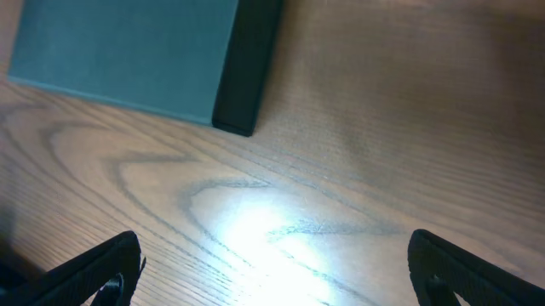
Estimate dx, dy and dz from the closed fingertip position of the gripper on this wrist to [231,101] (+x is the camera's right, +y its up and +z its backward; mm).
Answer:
(-28, 71, -105)

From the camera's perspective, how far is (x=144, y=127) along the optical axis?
29.4cm

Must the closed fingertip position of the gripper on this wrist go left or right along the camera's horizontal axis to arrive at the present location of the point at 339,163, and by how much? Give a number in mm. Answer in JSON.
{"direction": "right", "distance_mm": 59}

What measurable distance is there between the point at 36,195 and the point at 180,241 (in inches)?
8.27

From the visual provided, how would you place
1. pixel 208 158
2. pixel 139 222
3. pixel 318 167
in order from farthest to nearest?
pixel 139 222 → pixel 208 158 → pixel 318 167

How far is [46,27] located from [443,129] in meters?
0.330

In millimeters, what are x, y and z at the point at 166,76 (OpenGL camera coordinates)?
(-72, 52, -191)

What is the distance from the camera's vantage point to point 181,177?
278mm

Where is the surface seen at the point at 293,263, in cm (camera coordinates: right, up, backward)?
(2.1, -9.9, -24.3)

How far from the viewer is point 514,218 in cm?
19.8

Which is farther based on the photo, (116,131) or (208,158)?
(116,131)

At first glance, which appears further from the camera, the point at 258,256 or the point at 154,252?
the point at 154,252

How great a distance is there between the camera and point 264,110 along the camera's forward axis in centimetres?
25.6

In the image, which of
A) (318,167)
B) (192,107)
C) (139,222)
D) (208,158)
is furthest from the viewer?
(139,222)

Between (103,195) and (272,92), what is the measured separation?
0.724ft

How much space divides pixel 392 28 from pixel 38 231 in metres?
0.444

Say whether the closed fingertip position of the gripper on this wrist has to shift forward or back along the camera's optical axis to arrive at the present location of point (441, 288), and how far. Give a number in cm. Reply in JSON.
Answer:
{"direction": "back", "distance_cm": 1.7}

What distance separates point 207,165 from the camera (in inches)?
10.66

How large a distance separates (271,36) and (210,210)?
17.2cm

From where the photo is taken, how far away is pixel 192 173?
0.901 ft

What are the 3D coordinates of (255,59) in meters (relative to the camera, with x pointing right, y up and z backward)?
(-0.011, 0.075, -0.225)

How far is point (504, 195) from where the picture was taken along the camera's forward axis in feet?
0.658

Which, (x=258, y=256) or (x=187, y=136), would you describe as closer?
(x=258, y=256)

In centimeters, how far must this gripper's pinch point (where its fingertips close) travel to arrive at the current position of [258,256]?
16.9

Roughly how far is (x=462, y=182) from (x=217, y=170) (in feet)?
0.676

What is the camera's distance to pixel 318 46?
0.245m

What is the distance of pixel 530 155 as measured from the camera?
0.197m
